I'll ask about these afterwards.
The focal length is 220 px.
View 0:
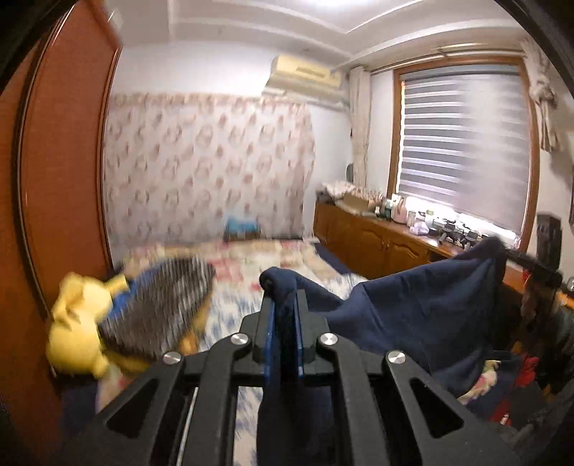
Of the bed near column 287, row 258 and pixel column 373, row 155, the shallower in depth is the bed near column 287, row 258.
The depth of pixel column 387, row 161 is 6.7 feet.
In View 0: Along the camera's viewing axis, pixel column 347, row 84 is 7.0 feet out.
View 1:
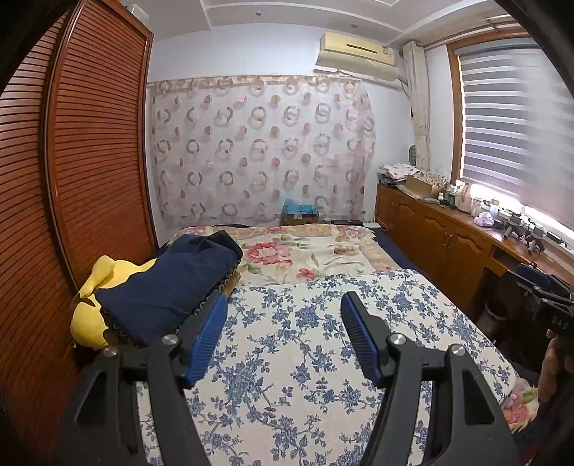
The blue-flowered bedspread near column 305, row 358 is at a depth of 1.1 feet.
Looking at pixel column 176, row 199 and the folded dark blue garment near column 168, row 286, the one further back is pixel column 176, row 199.
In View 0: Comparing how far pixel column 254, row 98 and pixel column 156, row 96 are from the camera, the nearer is pixel column 156, row 96.
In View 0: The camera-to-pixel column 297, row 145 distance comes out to 7.6 feet.
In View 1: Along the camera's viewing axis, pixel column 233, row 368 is 1.0 feet out.
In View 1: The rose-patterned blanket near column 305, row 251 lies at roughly 4.3 feet from the camera.
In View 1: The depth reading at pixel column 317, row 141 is 6.7 feet.
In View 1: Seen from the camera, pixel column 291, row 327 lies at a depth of 1.3 feet.
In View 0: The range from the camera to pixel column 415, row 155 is 5.9 feet.
